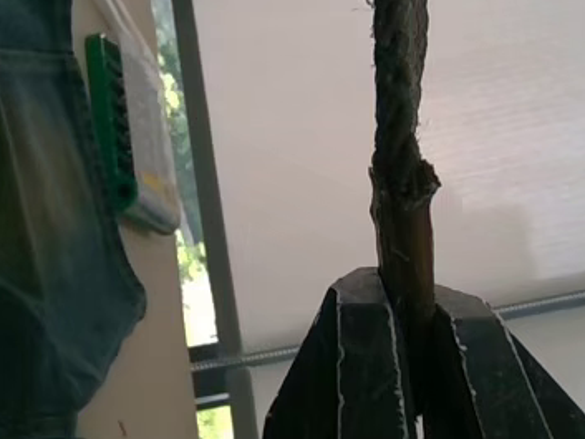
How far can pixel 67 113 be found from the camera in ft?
1.565

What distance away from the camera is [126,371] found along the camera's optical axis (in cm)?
48.9

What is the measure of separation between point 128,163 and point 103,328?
140 millimetres

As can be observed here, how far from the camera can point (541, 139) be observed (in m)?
0.819

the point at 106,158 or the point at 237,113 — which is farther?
the point at 237,113

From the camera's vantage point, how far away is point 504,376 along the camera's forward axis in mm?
67

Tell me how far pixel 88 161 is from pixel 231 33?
1.476 ft

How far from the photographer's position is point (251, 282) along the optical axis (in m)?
0.810

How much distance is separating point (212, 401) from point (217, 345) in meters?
0.065

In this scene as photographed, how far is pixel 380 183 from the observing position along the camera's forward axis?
0.081 m

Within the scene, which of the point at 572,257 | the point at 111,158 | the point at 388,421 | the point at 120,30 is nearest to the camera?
the point at 388,421

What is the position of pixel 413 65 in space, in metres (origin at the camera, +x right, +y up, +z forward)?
(0.015, 0.019, 0.080)

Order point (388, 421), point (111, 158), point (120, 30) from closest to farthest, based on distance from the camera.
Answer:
point (388, 421) < point (111, 158) < point (120, 30)

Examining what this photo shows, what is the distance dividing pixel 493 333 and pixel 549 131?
0.819 metres

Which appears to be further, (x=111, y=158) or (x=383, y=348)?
(x=111, y=158)

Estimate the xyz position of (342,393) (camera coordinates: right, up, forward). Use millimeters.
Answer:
(5, -18, 66)

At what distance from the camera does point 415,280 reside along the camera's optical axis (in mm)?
80

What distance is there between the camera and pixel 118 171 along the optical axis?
509 millimetres

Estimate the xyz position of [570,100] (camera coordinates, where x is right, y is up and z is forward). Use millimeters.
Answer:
(365, 156, 824)

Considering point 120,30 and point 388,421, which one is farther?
point 120,30

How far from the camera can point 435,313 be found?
8.0 centimetres

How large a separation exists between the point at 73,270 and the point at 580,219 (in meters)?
0.635

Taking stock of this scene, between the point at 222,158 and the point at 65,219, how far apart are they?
0.425 meters
